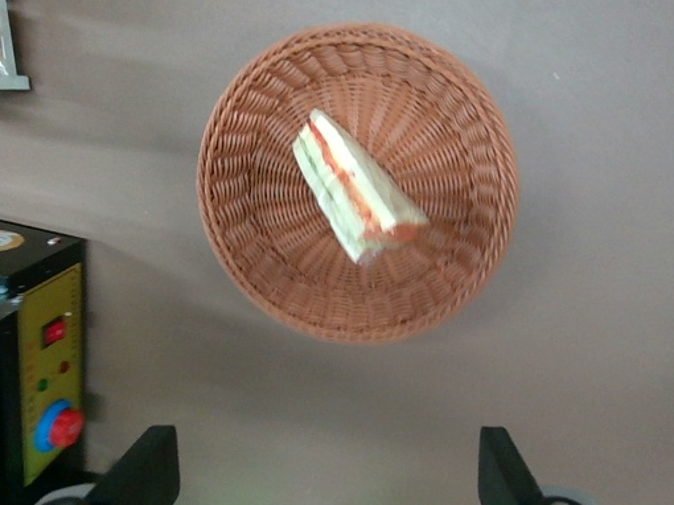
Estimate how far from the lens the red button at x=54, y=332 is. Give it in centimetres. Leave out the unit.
55.2
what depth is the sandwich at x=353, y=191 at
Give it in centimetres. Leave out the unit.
42.2
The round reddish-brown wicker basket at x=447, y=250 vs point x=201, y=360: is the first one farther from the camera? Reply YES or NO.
NO
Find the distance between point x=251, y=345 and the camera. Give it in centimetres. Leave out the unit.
60.0
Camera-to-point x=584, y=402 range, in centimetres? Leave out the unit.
56.3
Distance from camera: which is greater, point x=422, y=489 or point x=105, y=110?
point x=422, y=489
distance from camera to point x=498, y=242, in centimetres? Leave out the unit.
46.4
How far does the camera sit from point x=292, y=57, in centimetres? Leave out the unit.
44.5
